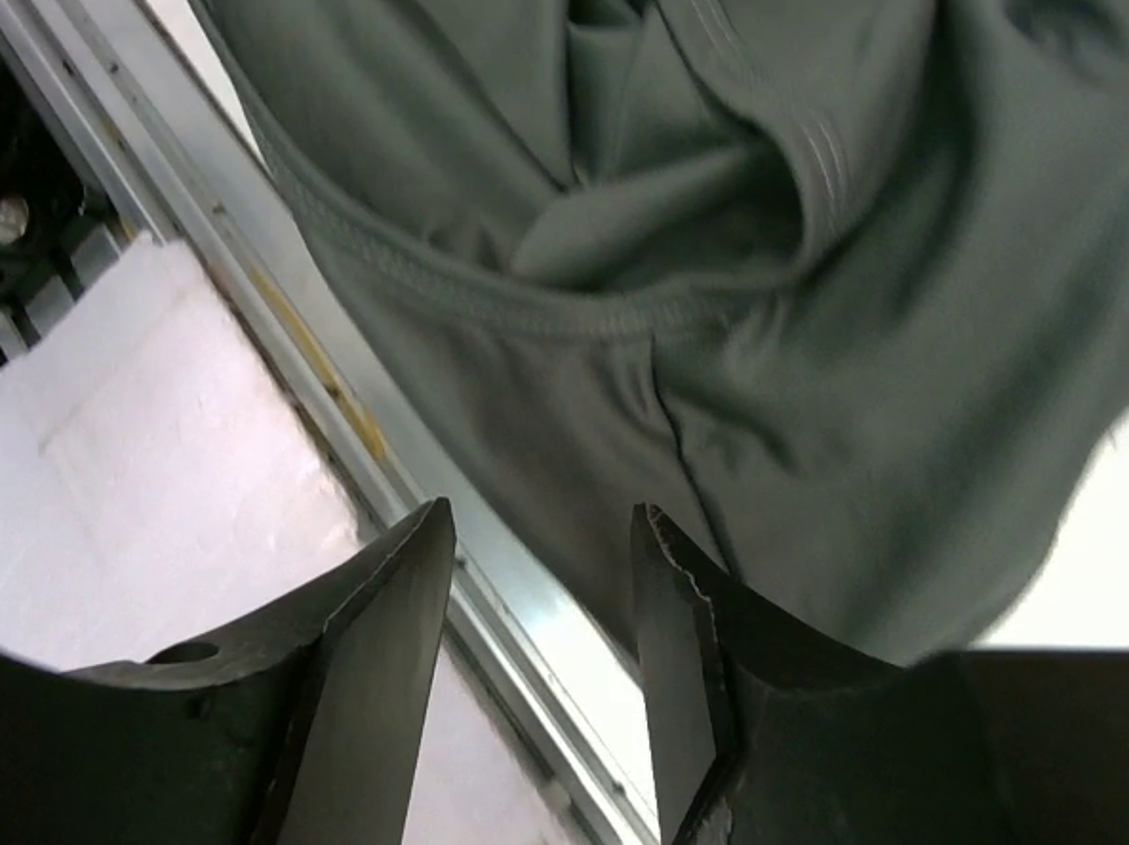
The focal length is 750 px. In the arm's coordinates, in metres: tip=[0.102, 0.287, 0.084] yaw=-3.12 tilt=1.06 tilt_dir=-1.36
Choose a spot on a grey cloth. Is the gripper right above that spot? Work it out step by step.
Grey cloth: at (789, 257)
Going straight down, the gripper lands at: (590, 527)
Offset right in the picture ≈ 0.048 m
Offset up in the picture ≈ 0.059 m
Picture right, in the arm's axes = (cos(yaw), sin(yaw)) = (cos(-3.12), sin(-3.12)) = (-1.000, -0.022)
Picture up, in the arm's axes = (-sin(yaw), cos(yaw)) = (0.022, -1.000)
Move = offset right × picture right + offset up × picture up = 0.048 × (-1.000, -0.022) + 0.059 × (0.022, -1.000) = (-0.047, -0.060) m
New position = tip + move = (0.102, 0.287) + (-0.047, -0.060) = (0.055, 0.227) m
Length of the move = √((-0.047)² + (-0.060)²) = 0.076 m
Lined up (within 0.02 m)? 0.076 ≥ 0.02, so no
